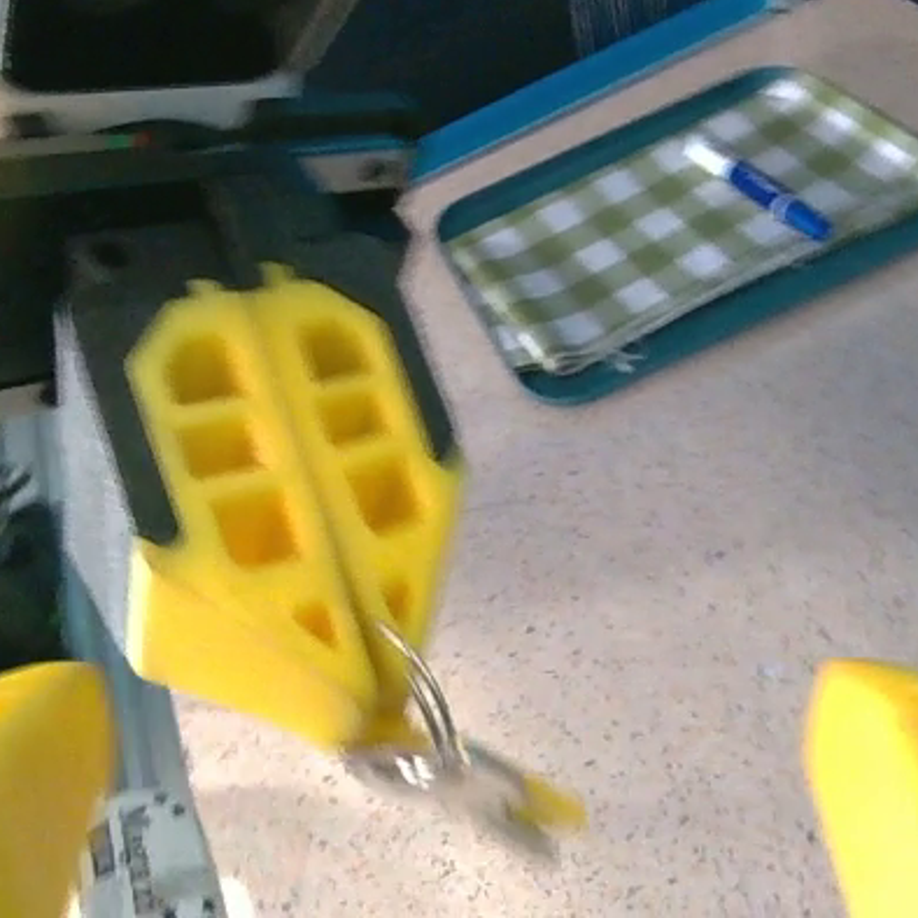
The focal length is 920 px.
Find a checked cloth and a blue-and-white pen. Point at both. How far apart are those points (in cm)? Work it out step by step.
Checked cloth: at (604, 259), depth: about 62.0 cm
Blue-and-white pen: at (763, 189), depth: about 60.5 cm
Gap across the image: about 11.3 cm
Depth gap = 62.0 - 60.5 = 1.5 cm
Distance = sqrt(gap across the image^2 + depth gap^2) = sqrt(11.3^2 + 1.5^2) = 11.4 cm
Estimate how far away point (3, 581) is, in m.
0.504
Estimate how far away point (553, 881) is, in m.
0.394
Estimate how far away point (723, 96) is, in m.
0.691
